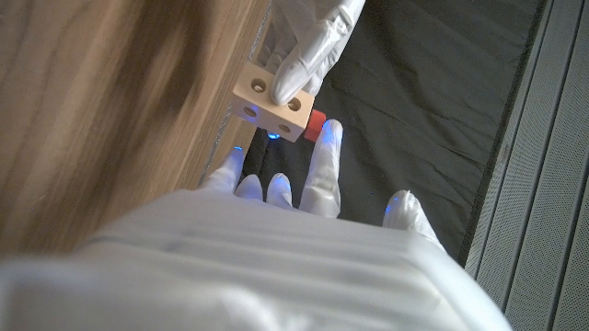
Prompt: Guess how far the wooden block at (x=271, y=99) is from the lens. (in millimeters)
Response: 157

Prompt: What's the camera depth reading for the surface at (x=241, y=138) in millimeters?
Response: 532

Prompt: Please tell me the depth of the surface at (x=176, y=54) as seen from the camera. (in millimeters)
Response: 219

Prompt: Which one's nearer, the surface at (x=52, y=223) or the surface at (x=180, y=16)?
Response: surface at (x=52, y=223)

